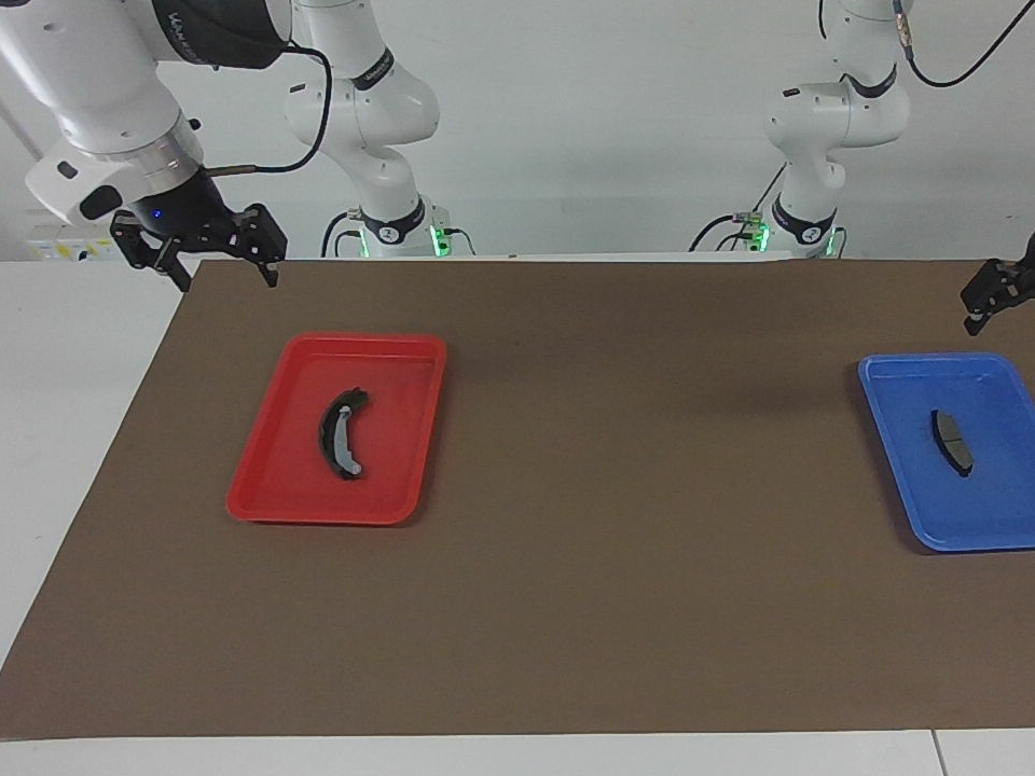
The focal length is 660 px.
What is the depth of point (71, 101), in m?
0.484
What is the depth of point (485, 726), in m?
0.784
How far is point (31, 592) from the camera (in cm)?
86.5
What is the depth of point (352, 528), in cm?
92.1
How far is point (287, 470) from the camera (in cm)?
97.4
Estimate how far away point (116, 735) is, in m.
0.770
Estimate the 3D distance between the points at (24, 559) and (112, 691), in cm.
24.6
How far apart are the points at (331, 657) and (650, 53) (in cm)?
141.4
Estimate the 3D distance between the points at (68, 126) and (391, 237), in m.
0.781
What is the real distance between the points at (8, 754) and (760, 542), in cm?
94.1
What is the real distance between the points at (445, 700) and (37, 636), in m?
0.522
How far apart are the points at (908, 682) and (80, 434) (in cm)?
122.4
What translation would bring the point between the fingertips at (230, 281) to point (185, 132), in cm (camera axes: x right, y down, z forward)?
5.7, -10.1, -16.9
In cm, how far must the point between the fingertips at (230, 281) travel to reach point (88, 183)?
20.9
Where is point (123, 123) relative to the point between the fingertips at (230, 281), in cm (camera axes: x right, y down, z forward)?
4.0, -8.8, -21.9
